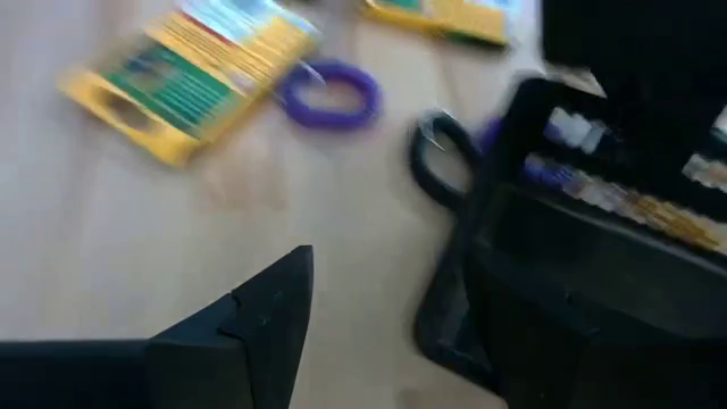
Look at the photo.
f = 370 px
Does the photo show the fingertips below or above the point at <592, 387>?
Above
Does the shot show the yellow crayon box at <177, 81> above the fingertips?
Yes
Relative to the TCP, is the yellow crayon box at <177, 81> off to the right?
No
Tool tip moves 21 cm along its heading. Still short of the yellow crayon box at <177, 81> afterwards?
No
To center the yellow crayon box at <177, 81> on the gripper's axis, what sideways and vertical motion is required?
Left 10.3 cm; up 4.8 cm
